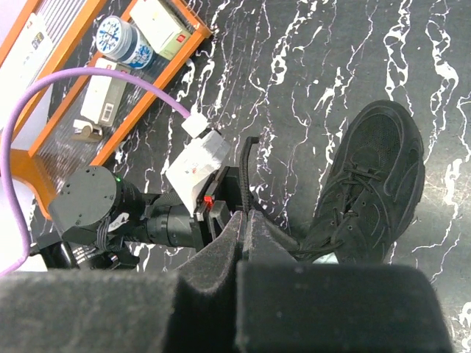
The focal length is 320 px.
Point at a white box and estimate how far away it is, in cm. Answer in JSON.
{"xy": [160, 26], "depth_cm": 50.9}
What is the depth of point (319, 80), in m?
0.44
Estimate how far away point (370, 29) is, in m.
0.41
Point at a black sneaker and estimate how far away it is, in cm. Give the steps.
Location: (372, 189)
Opposite edges: (329, 173), (414, 210)
Apparent span = √((414 − 329)² + (210 − 173)²) = 93 px
Physical span ≈ 10.2 cm
Distance = focal length × physical span / apparent span = 320 × 10.2 / 93 = 35.1 cm
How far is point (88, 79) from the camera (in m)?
0.63
